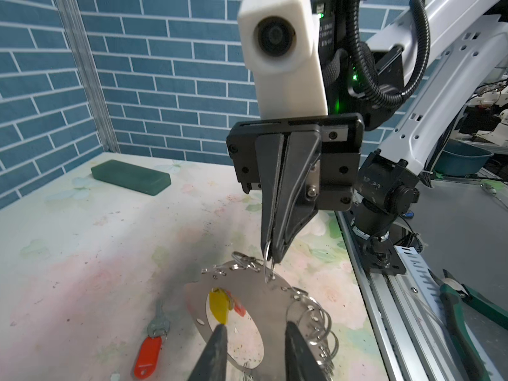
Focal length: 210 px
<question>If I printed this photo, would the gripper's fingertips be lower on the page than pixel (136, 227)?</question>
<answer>Yes</answer>
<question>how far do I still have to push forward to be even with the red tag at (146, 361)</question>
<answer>Around 8.3 centimeters</answer>
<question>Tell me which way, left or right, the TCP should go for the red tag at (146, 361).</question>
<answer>Left</answer>
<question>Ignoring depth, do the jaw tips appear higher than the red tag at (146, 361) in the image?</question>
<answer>Yes</answer>
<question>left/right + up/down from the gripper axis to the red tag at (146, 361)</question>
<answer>11.8 centimeters to the left, 16.3 centimeters down</answer>
